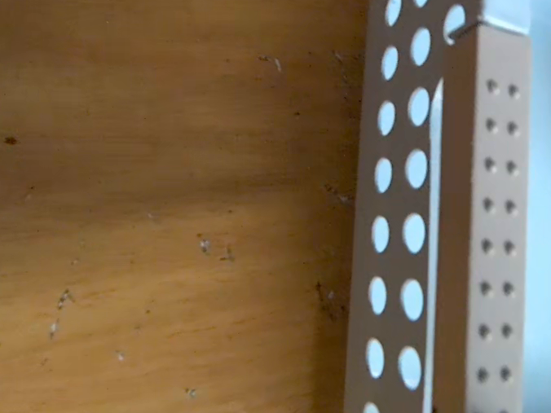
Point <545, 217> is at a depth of 18.6 centimeters.
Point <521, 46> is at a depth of 8.5 centimeters.
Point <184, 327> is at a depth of 18.1 centimeters.
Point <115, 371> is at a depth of 17.6 centimeters.
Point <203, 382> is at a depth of 18.2 centimeters.
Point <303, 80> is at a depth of 19.1 centimeters.
